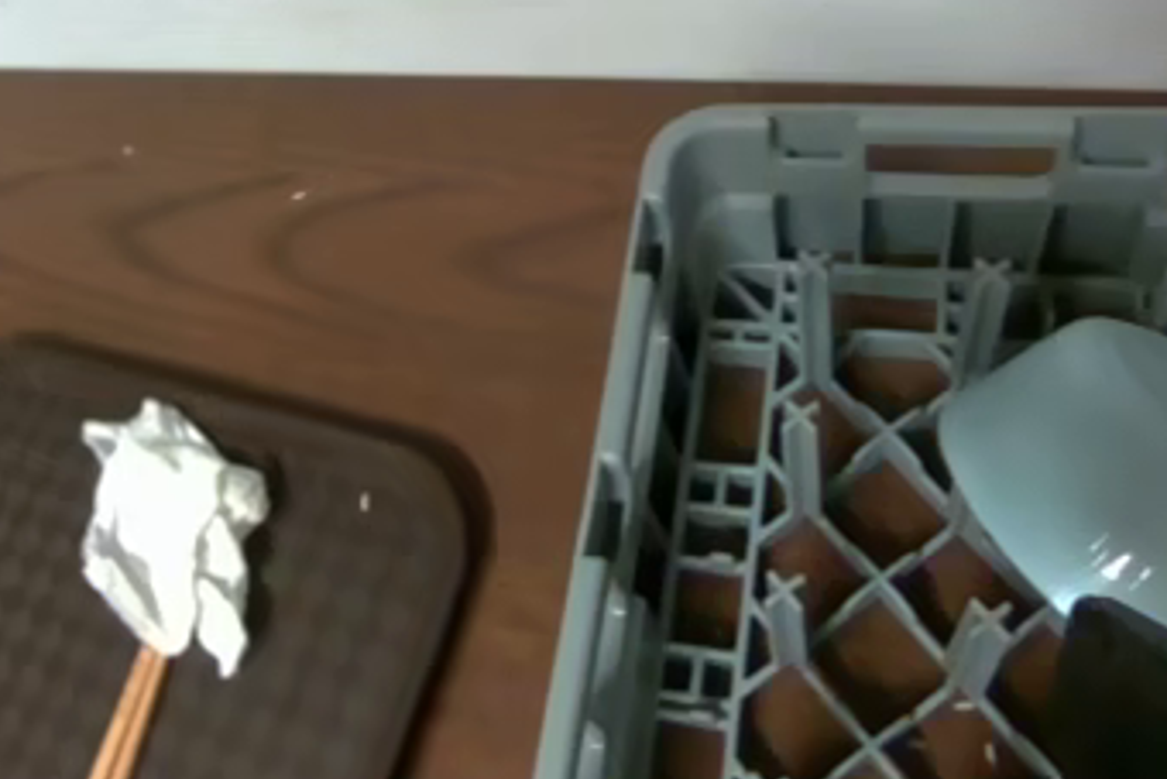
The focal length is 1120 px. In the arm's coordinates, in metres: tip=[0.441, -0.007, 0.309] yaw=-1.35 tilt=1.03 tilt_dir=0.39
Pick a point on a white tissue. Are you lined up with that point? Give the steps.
White tissue: pixel (180, 502)
Going straight down, the gripper lands: below the image
Offset right in the image ~ -0.216 m
Offset up in the image ~ 0.153 m
Image right, in the arm's axes = (cos(yaw), sin(yaw)) = (cos(-1.35), sin(-1.35)) = (0.219, -0.976)
Image up, in the arm's axes = (-sin(yaw), cos(yaw)) = (0.976, 0.219)
Move = offset right * image right + offset up * image up = -0.216 * (0.219, -0.976) + 0.153 * (0.976, 0.219) = (0.102, 0.244) m
Goal = tip + move = (0.441, -0.007) + (0.102, 0.244) = (0.543, 0.237) m
Length of the move = sqrt(0.102**2 + 0.244**2) = 0.264 m
Lined up (within 0.02 m)? 0.264 >= 0.02, so no
